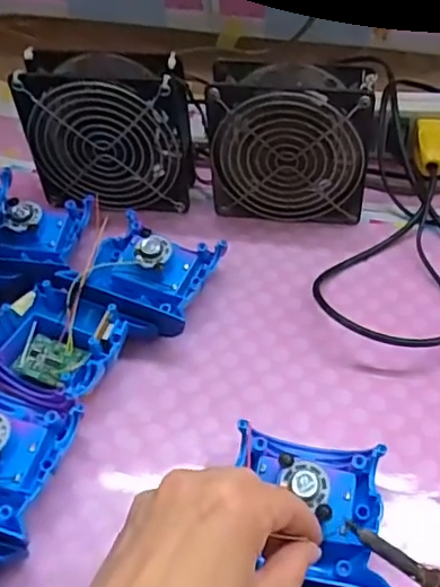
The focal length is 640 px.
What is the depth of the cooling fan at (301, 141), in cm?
49.3
